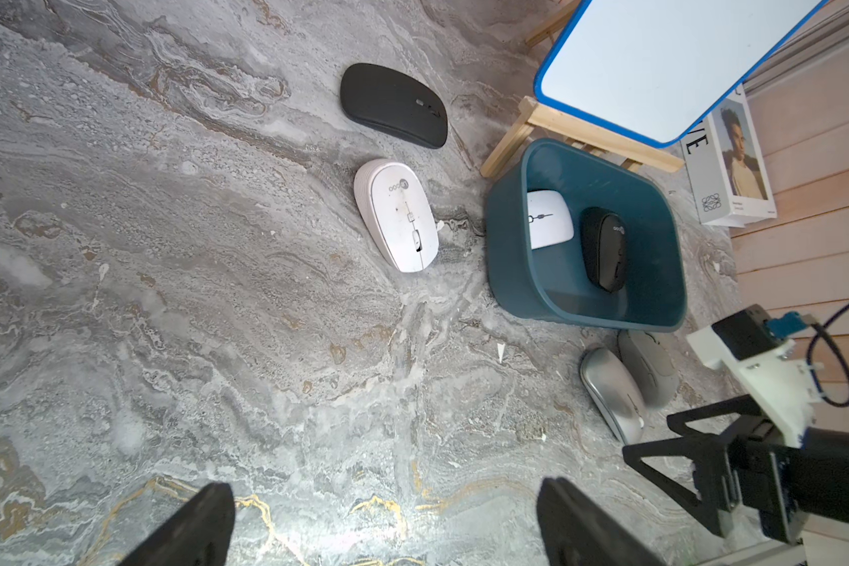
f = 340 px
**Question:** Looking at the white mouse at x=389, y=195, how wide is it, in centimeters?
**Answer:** 5.7 cm

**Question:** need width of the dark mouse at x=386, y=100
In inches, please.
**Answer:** 2.3 in

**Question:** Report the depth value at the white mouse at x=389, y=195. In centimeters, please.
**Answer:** 27.7 cm

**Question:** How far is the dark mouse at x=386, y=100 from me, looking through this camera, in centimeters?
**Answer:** 30.5 cm

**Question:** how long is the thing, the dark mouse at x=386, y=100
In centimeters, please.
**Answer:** 10.6 cm

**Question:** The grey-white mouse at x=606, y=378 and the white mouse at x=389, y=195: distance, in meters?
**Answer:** 0.300 m

